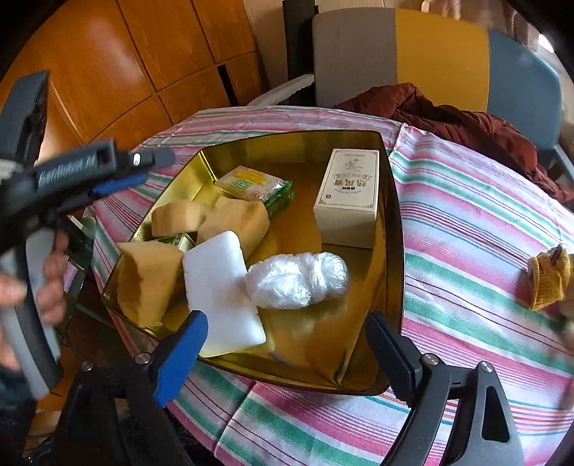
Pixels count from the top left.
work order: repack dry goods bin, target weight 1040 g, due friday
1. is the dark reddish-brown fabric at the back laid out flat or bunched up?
it's bunched up in loose folds.
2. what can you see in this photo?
a gold-toned pan of wrapped items, a striped cloth, gripper parts, a hand, chairs
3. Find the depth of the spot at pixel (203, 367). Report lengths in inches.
6.6
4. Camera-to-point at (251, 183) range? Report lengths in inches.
10.6
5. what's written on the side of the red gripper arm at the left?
the arm is actually dark grey or black, and the lettering on it says ducoh.
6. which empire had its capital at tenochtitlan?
the aztec empire
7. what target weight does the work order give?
1040 g
